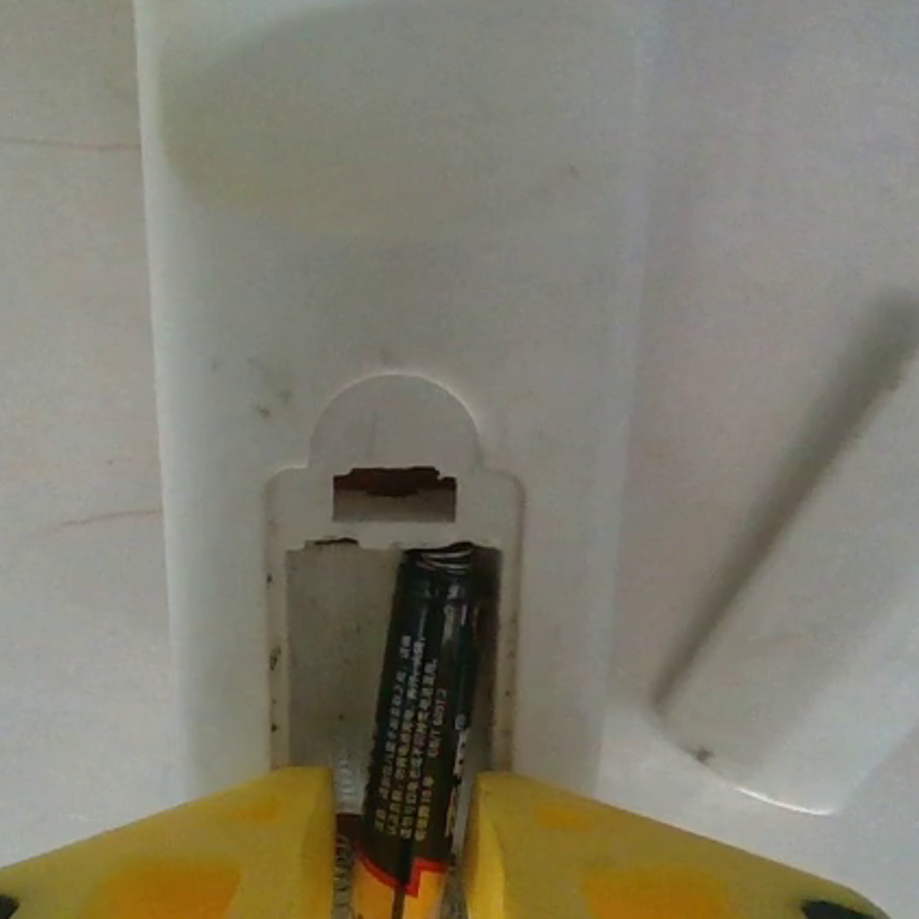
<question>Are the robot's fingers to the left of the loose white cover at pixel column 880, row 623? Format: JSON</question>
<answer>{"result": true}</answer>
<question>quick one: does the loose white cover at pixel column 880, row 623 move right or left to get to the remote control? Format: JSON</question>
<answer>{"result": "left"}</answer>
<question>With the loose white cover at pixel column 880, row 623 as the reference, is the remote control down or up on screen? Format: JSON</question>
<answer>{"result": "up"}</answer>
